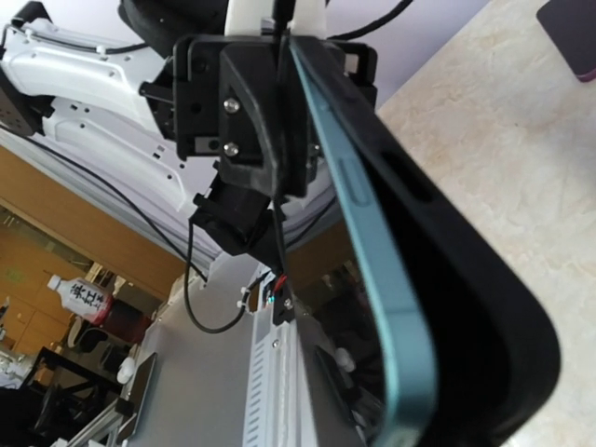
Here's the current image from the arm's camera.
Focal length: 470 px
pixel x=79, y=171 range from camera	76.0 centimetres.
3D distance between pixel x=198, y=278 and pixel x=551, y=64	69.5 centimetres.
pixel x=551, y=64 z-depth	39.8 centimetres.
